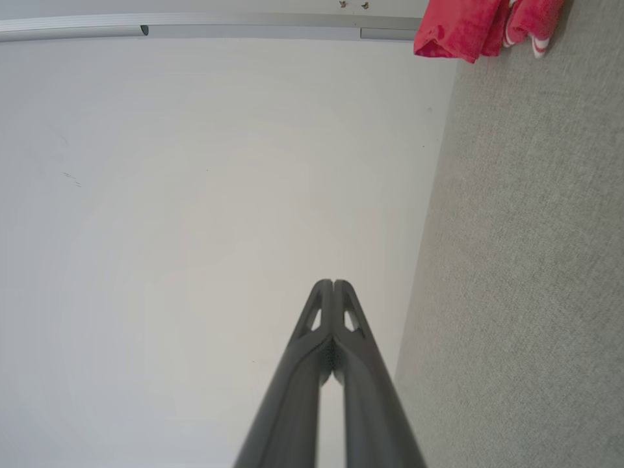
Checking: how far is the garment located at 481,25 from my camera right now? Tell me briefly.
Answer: Depth: 18.9 centimeters.
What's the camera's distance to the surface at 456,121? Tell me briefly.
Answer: 30.2 centimeters from the camera.
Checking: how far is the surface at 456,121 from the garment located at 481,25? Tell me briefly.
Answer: approx 12.0 centimeters
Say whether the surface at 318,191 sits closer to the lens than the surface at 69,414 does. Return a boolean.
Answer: true
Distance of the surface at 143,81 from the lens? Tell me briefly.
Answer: Looks like 50.1 centimeters.
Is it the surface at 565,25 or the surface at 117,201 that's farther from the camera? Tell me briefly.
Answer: Looks like the surface at 117,201.
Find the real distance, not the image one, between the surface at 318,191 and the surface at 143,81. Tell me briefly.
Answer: Estimated: 32.2 centimeters.
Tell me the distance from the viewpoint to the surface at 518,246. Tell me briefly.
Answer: 19.2 centimeters from the camera.
